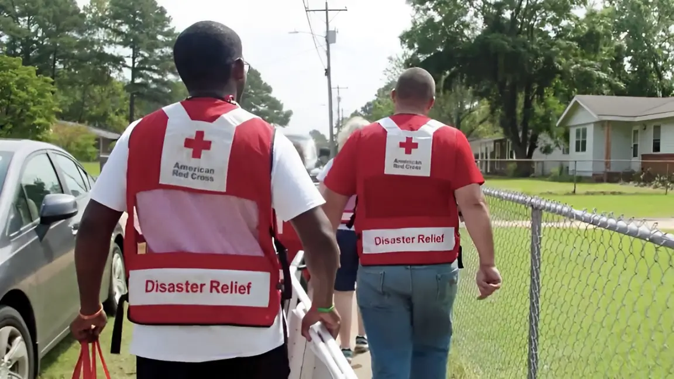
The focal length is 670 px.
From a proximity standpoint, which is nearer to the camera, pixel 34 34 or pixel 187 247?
pixel 187 247

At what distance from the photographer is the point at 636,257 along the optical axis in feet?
31.9

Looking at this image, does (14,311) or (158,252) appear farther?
(14,311)

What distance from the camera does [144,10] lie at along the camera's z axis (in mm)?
60594

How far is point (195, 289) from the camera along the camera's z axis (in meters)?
2.12

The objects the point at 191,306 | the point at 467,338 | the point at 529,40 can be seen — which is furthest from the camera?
the point at 529,40

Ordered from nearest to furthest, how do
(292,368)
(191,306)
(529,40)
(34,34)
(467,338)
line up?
1. (191,306)
2. (292,368)
3. (467,338)
4. (529,40)
5. (34,34)

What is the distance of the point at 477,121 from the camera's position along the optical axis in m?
66.1

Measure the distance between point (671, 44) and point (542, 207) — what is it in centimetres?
6587

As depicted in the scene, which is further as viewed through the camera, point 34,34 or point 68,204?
point 34,34

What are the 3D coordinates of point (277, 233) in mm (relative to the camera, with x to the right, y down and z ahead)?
(-205, 149, 2271)

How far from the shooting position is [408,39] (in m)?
46.8

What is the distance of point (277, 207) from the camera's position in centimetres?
218

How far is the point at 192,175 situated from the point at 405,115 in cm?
156

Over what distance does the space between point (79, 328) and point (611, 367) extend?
13.4 feet

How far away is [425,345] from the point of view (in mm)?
3377

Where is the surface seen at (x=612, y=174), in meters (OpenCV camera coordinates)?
(14.44, -0.78, 34.88)

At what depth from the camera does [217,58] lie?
2211 mm

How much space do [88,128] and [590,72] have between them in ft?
140

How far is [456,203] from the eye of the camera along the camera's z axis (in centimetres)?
336

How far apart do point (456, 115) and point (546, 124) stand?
62.1 feet

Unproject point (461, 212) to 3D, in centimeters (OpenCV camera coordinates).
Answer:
(62, 11, 329)

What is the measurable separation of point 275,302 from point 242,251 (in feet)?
0.70
